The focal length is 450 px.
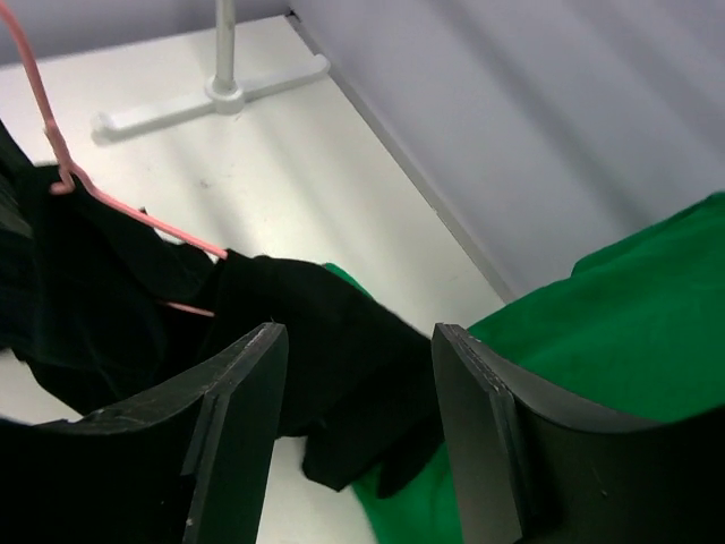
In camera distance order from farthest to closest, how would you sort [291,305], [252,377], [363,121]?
[363,121] > [291,305] > [252,377]

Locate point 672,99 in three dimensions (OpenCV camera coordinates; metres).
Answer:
(0.296, -0.161, 0.415)

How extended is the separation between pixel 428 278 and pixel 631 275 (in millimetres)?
292

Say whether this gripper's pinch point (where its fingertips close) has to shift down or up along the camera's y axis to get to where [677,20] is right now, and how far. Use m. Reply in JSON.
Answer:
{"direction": "up", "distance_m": 0.239}

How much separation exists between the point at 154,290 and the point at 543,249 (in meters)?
0.51

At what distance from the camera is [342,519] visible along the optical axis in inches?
18.28

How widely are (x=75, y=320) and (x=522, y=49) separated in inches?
20.54

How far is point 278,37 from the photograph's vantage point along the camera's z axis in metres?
0.77

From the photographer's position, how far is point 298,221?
616 millimetres

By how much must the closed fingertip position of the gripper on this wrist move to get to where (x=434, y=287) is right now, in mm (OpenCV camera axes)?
(106, 3, 473)

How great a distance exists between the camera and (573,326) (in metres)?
0.39

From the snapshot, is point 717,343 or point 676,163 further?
point 676,163

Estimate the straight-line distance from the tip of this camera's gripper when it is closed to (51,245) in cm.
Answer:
17.9

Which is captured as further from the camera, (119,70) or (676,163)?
(119,70)

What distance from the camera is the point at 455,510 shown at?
437 millimetres

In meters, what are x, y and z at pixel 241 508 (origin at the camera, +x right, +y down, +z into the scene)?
(-0.026, 0.053, 0.098)

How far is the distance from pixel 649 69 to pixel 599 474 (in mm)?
495

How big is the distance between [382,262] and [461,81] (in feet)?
0.88

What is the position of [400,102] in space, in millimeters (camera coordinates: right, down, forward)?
(67, -267, 712)

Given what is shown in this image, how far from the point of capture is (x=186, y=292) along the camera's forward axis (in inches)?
10.46

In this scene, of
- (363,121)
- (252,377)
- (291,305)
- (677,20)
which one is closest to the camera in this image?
(252,377)

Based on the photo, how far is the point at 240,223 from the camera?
0.59m

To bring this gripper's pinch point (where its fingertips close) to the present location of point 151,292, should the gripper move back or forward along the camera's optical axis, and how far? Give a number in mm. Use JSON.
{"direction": "forward", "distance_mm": 109}

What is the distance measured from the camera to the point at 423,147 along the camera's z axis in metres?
0.71

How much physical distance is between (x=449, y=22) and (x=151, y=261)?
510 millimetres

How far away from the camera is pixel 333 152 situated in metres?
0.69

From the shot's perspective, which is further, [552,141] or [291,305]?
[552,141]
